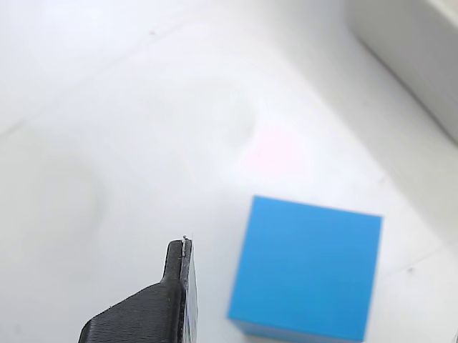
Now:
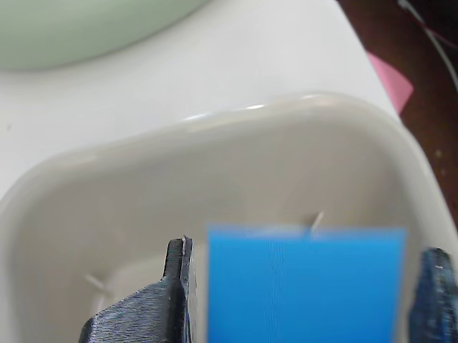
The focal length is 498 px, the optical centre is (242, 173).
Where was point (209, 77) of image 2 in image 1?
out of view
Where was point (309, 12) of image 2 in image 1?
out of view
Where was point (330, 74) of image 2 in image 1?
out of view
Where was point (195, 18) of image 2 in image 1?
out of view
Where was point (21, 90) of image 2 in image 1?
out of view
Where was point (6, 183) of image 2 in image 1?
out of view
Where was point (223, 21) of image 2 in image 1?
out of view
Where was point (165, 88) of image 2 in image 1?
out of view
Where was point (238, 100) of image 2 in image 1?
out of view
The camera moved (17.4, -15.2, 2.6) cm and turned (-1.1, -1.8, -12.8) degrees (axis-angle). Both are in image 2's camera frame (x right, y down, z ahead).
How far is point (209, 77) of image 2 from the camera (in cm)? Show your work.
Match in image 1: out of view, so can't triangulate
Depth ≈ 32.0 cm
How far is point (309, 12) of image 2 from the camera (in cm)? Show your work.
Match in image 1: out of view, so can't triangulate
Depth ≈ 34.9 cm
